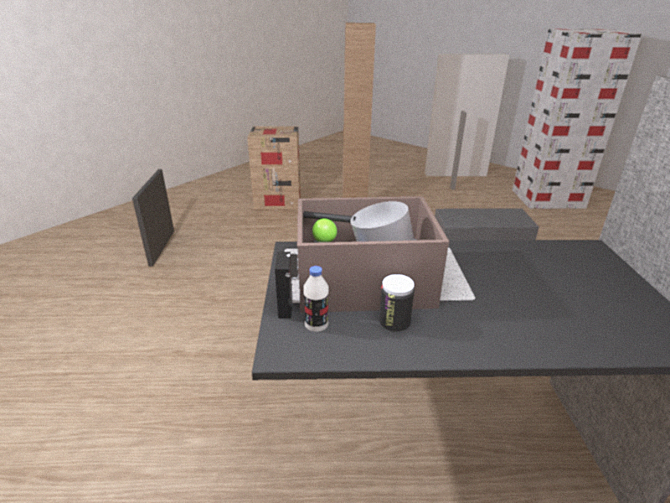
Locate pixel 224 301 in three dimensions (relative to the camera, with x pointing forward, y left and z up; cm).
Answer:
(255.6, 62.8, -28.4)

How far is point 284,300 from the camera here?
121.9 cm

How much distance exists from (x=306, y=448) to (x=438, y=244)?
1.037m

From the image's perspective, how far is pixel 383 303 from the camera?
1.183 metres

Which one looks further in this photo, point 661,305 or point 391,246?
point 661,305

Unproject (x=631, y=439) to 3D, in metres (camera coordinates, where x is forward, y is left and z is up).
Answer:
(1.503, -0.996, -0.631)

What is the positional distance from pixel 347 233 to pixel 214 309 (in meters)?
1.292

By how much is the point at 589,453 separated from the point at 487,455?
0.395 meters

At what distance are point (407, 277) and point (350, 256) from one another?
16.2 centimetres

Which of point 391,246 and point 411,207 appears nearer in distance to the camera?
point 391,246

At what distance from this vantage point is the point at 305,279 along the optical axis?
1.216 m

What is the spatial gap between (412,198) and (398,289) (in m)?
0.400

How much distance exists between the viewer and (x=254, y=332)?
2.328 m

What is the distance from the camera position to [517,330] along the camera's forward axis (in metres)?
1.215

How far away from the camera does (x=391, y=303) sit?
1158 millimetres

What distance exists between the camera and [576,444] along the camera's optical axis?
1768 mm

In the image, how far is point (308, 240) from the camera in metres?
1.483

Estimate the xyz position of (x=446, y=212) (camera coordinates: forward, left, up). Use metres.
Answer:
(2.576, -0.643, 0.224)

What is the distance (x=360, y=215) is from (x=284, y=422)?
3.242 ft

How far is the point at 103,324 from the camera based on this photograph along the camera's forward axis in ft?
7.778

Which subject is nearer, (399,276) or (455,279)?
(399,276)
